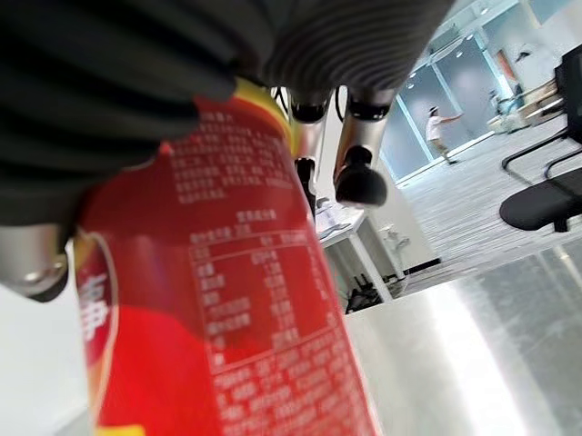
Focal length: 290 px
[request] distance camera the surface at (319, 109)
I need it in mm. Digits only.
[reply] 116
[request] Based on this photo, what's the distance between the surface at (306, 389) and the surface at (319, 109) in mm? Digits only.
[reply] 100
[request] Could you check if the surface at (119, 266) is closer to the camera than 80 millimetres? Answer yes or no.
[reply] yes
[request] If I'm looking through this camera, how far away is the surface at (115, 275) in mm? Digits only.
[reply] 62
